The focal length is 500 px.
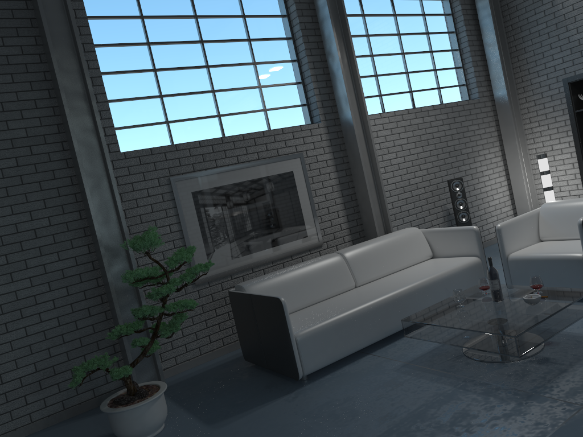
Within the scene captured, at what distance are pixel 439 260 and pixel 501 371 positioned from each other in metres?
1.88

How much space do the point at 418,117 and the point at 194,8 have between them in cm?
300

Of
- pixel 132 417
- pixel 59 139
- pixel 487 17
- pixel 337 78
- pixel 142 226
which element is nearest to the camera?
pixel 132 417

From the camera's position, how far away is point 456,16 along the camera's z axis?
23.0ft

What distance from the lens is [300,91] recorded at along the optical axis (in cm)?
565

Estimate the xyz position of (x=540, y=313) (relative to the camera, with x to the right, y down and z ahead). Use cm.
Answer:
(152, 58, 310)

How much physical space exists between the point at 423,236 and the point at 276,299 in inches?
86.7

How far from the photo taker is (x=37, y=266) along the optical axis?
13.0ft

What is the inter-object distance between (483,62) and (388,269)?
3.98 meters

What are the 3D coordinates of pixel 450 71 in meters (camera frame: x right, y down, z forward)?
(2.21, -2.04, 7.03)

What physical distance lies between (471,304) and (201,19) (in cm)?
370

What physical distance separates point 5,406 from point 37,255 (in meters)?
1.14

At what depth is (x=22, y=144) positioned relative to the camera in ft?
13.0

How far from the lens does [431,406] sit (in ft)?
9.44

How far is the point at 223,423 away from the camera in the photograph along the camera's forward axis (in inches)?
129

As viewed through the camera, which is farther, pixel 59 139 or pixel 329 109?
pixel 329 109

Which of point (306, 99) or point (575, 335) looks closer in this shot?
point (575, 335)

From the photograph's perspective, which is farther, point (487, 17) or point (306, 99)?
point (487, 17)

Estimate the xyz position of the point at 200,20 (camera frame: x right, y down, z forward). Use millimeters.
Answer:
(-914, -1984, 5048)

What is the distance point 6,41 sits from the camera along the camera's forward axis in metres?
3.94

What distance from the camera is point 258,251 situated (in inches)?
196

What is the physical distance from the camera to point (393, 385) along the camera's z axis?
326cm

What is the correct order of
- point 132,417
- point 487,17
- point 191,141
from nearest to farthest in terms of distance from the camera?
1. point 132,417
2. point 191,141
3. point 487,17
